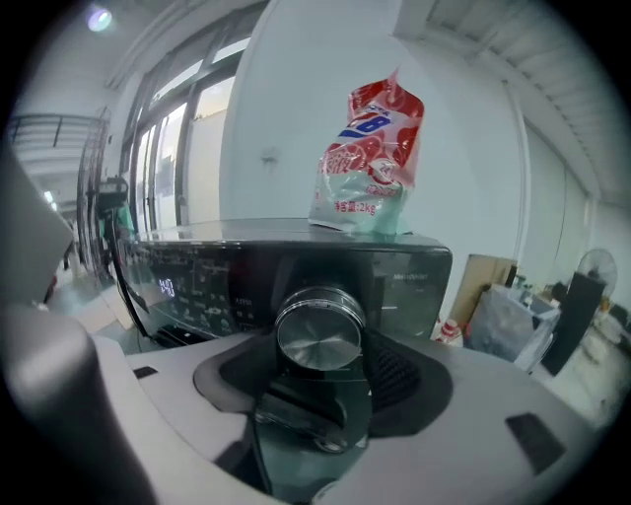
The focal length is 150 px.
**Question:** From where the camera sits, does point (242, 352) lie nearer than the dark control panel at (198, 287)?
[A] Yes [B] No
**Answer:** A

**Question:** Point (304, 114) is how far from the camera?
[A] 27.3 inches [B] 13.9 inches [C] 53.6 inches [D] 7.1 inches
**Answer:** A

**Question:** Tell me how far into the scene point (347, 339) sits, measured from the camera.
[A] 2.0 inches [B] 1.2 inches [C] 3.5 inches [D] 6.0 inches
**Answer:** C

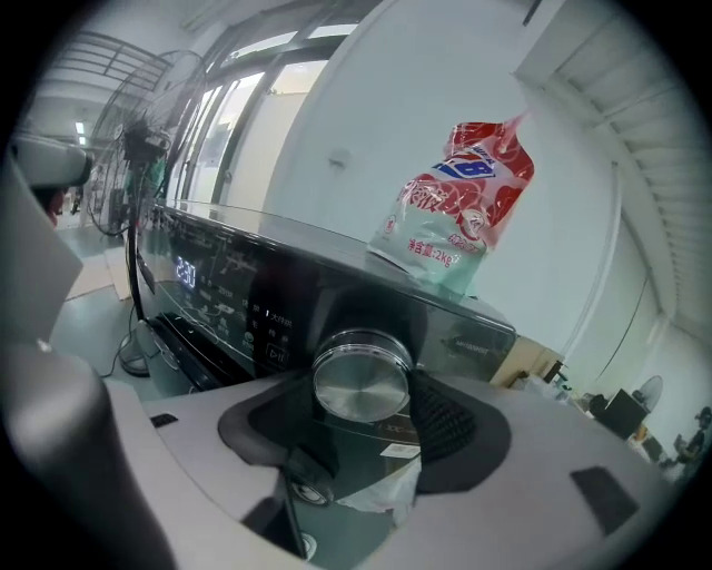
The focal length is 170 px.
**Question:** From where the camera sits, does point (220, 306) lie nearer than the dial at (362, 381)?
[A] Yes [B] No
**Answer:** B

**Question:** Point (352, 370) is how far from the camera?
[A] 1.6 inches [B] 3.4 inches [C] 0.8 inches
**Answer:** B

**Question:** Tell me how far into the scene point (483, 361) sits, measured from the camera.
[A] 5.9 inches [B] 4.0 inches [C] 13.0 inches [D] 8.7 inches
**Answer:** B

